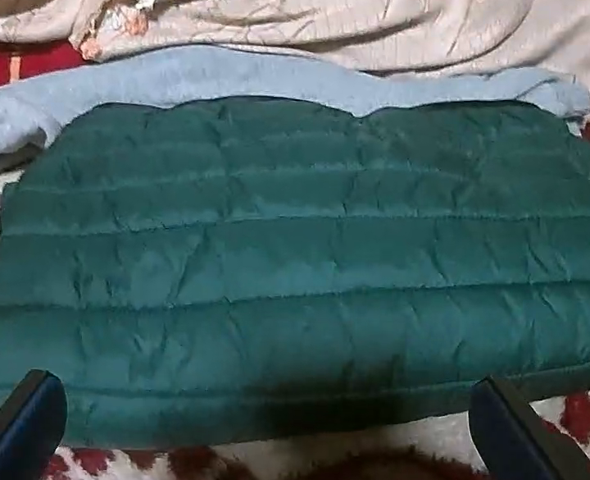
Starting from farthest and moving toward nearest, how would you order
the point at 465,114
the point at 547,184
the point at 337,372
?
the point at 465,114 > the point at 547,184 > the point at 337,372

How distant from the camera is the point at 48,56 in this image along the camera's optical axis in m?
0.541

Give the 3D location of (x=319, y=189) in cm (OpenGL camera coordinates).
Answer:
(1.3, 2.7, -27.0)

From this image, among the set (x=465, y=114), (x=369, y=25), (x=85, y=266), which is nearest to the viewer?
(x=85, y=266)

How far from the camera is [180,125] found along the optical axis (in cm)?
34.7

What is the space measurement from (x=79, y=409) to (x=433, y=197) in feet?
0.693

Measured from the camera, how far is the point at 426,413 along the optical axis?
24.1 cm

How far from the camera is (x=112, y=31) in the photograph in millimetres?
528

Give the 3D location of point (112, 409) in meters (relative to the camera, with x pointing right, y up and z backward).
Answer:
(-0.084, -0.079, -0.215)

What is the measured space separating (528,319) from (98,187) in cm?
25.2

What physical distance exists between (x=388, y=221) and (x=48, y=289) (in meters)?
0.178

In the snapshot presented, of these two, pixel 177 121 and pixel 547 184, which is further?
pixel 177 121

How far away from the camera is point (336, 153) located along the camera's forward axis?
0.983 feet

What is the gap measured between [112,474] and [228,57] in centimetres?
45.0

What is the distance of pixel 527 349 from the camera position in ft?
0.746

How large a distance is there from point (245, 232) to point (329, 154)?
8.2 centimetres

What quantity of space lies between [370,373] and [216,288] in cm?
8.1

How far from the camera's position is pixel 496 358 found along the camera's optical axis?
0.224 m

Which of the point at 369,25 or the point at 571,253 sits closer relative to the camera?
the point at 571,253

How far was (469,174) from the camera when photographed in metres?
0.302

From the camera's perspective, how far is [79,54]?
0.537 metres

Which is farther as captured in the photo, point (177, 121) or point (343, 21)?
point (343, 21)

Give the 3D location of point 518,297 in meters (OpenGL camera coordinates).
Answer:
(0.112, -0.028, -0.235)
